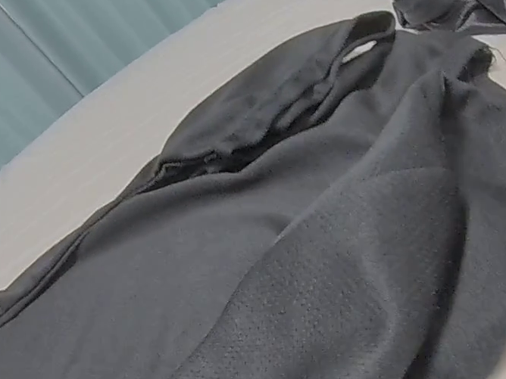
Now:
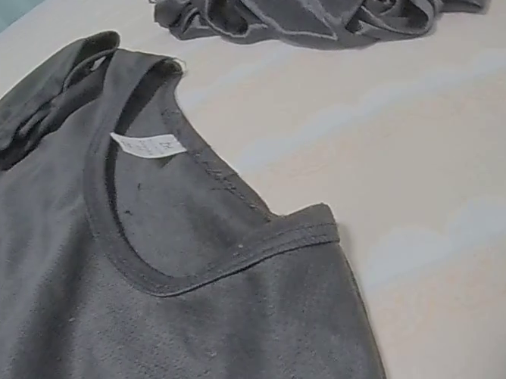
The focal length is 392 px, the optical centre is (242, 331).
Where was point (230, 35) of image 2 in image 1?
out of view
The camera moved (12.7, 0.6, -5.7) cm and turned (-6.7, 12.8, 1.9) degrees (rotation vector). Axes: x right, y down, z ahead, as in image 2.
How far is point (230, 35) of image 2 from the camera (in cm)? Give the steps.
In image 1: out of view, so can't triangulate
Estimated depth ≈ 20.8 cm
